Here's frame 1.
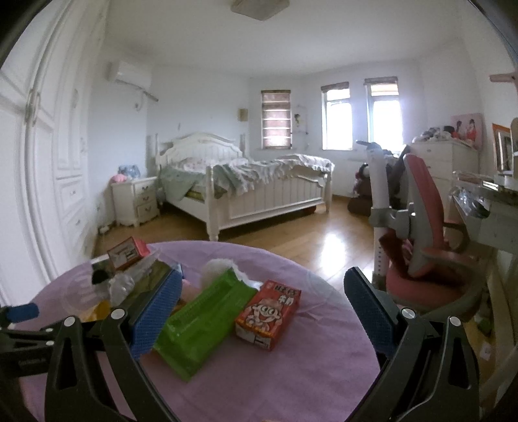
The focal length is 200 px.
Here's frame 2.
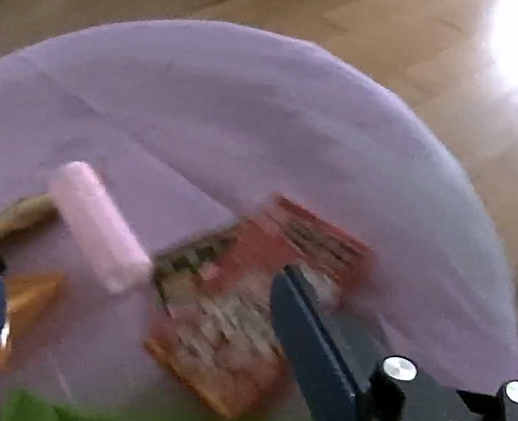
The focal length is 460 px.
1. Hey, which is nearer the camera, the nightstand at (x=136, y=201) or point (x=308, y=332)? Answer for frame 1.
point (x=308, y=332)
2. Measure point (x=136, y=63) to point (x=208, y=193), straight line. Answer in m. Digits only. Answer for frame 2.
0.16
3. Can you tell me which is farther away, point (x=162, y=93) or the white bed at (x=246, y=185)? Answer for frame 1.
point (x=162, y=93)
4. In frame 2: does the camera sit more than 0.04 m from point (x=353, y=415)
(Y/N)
Y
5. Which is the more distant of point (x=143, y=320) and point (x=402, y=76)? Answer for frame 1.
point (x=402, y=76)
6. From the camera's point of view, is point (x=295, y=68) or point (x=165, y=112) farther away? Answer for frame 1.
point (x=295, y=68)
